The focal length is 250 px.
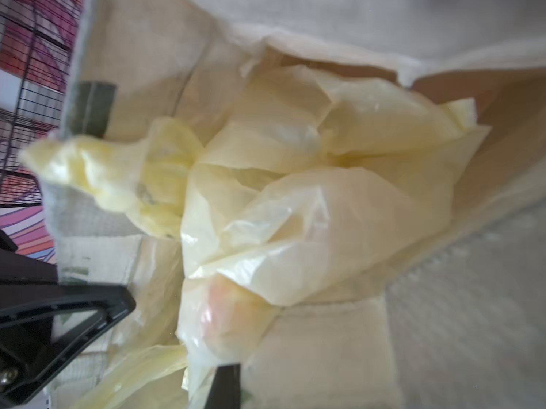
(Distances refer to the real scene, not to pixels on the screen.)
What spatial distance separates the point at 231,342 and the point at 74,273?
0.086m

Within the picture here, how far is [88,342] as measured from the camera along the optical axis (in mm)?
117

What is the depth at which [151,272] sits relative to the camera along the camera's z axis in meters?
0.122

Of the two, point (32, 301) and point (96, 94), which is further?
point (32, 301)

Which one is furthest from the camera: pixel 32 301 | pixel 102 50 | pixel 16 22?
pixel 16 22

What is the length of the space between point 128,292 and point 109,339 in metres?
0.043

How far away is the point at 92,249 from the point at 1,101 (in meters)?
0.391

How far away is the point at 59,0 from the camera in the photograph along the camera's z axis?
38.8cm

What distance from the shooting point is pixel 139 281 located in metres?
0.121

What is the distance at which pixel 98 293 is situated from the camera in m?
0.108

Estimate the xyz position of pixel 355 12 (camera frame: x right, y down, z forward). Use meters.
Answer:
(0.017, -0.038, 0.054)

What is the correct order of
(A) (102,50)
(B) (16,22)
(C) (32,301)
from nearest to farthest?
(A) (102,50), (C) (32,301), (B) (16,22)

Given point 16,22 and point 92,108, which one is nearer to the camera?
point 92,108

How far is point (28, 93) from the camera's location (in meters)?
0.299

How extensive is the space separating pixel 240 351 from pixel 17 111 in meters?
0.431

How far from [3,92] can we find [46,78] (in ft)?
0.449

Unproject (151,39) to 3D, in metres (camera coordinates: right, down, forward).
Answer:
(-0.028, -0.035, 0.053)

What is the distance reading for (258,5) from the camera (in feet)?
0.179

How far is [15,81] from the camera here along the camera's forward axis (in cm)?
29.4

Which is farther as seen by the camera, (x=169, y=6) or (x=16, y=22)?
(x=16, y=22)

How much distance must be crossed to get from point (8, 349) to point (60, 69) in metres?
0.521

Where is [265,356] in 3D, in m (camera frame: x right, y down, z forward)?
(-0.003, 0.043, 0.074)

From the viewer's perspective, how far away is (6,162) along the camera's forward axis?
394 mm
